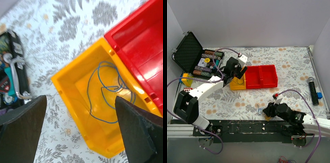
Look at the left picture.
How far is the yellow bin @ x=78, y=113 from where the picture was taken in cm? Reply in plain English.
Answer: About 24.0 cm.
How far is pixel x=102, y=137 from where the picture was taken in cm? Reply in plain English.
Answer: About 26.3 cm.
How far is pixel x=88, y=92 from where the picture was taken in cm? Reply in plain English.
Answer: About 30.8 cm.
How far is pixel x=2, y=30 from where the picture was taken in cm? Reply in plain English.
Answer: About 43.1 cm.
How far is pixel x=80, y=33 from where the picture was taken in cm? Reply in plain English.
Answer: About 33.2 cm.
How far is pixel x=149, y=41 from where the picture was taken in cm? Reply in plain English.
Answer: About 27.4 cm.
